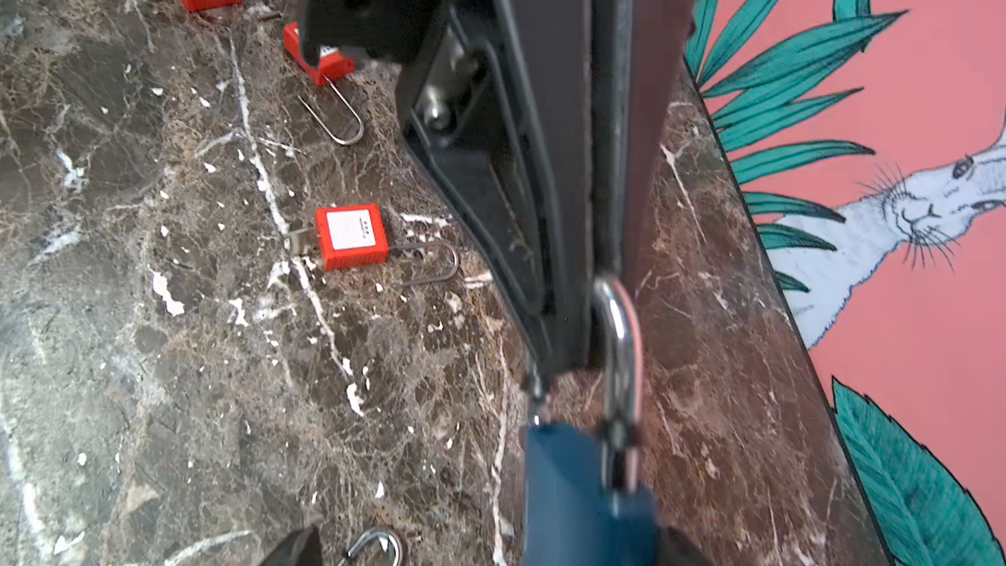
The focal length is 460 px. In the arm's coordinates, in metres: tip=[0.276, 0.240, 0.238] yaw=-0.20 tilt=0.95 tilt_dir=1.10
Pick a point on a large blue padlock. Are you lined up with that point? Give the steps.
Large blue padlock: at (589, 529)
Spot straight below the gripper: (344, 530)
Error right in the picture ≈ 0.015 m
Error up in the picture ≈ 0.004 m
Picture right, in the arm's axes = (cos(yaw), sin(yaw)) = (cos(-0.20), sin(-0.20)) = (0.980, -0.199)
Picture up, in the arm's axes = (-sin(yaw), cos(yaw)) = (0.199, 0.980)
Move = error right * picture right + error up * picture up = 0.015 * (0.980, -0.199) + 0.004 * (0.199, 0.980) = (0.015, 0.001) m
Target = tip + move = (0.276, 0.240) + (0.015, 0.001) = (0.291, 0.241) m
Distance to move = sqrt(0.015^2 + 0.001^2) = 0.015 m
Lined up (within 0.02 m)? 0.015 < 0.02, so yes
